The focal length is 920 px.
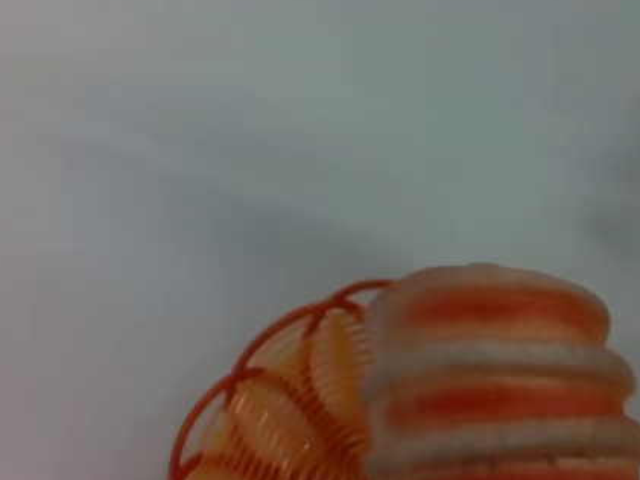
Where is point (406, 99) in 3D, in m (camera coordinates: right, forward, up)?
(0.039, 0.409, 0.063)

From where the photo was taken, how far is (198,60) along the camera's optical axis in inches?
16.58

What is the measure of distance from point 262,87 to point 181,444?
0.549 feet

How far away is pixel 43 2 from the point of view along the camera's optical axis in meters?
0.440

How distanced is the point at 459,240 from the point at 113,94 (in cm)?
16.6

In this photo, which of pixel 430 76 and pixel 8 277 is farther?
pixel 430 76

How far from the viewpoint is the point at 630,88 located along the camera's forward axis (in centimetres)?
41.5

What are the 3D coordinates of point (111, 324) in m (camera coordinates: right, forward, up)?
(-0.077, 0.346, -0.031)

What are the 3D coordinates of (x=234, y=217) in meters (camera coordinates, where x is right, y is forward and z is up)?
(-0.034, 0.372, 0.009)

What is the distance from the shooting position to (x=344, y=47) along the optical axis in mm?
427

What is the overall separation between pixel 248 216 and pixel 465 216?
0.088 metres

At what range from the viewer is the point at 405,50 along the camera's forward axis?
426 millimetres

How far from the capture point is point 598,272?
1.184ft

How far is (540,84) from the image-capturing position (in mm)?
416

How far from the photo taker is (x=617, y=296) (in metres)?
0.356

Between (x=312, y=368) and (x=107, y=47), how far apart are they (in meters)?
0.194

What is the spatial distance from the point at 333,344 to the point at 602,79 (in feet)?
0.622

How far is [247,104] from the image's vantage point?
0.407 m

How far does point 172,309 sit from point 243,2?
0.559 feet
